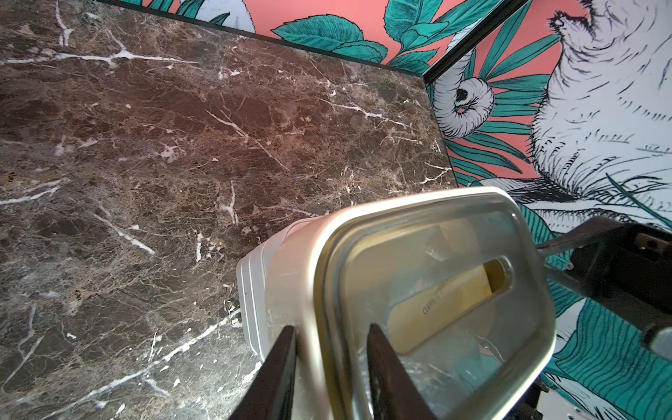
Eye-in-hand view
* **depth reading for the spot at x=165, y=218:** 33.3 cm
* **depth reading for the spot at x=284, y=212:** 41.9 cm
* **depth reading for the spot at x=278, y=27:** 52.0 cm
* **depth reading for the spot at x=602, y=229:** 18.5 cm
